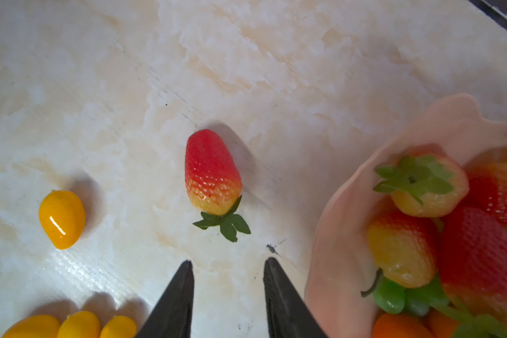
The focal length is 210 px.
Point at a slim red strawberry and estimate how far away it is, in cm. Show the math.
Pixel: (212, 179)
Edges: (187, 192), (241, 181)
Span in pixels = √((241 − 187)² + (192 − 181)²) = 55 px
Real span ≈ 3.9 cm
Depth = focal length × real span / span in pixels = 210 × 3.9 / 55 = 14.9 cm
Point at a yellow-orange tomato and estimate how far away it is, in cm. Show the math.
Pixel: (62, 208)
Edges: (48, 195), (78, 238)
Span in pixels = √((78 − 48)² + (238 − 195)²) = 52 px
Real span ≈ 3.5 cm
Depth = focal length × real span / span in pixels = 210 × 3.5 / 52 = 14.1 cm
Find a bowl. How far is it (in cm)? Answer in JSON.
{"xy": [476, 140], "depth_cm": 14.3}
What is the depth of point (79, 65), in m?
0.18
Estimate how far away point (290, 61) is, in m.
0.19
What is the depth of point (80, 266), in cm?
16.3
